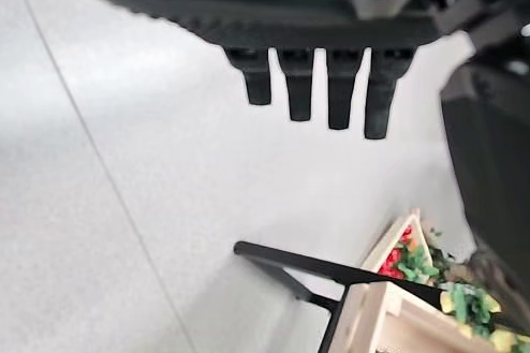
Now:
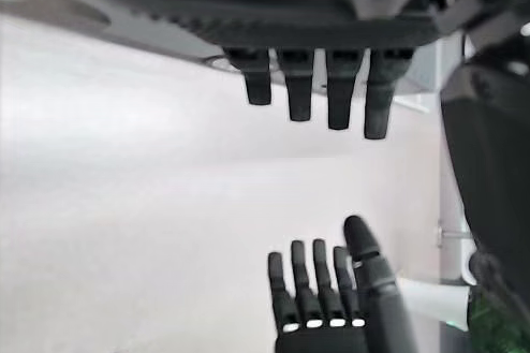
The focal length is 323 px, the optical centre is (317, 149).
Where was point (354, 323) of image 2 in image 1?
hidden
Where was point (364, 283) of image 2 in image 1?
out of view
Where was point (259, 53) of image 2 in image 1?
on the gripper
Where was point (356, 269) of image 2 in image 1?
out of view
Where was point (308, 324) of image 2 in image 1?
hidden
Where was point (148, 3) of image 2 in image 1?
on the gripper
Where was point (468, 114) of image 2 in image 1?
on the gripper
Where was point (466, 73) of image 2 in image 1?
on the gripper
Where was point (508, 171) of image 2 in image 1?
on the gripper
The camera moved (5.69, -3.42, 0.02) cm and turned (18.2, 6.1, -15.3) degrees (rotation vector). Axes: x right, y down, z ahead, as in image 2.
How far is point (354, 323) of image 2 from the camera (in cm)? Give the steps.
In image 1: hidden, so can't triangulate
Estimated depth ≈ 23.3 cm
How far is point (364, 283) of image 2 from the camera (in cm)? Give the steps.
In image 1: out of view, so can't triangulate
Estimated depth ≈ 20.5 cm
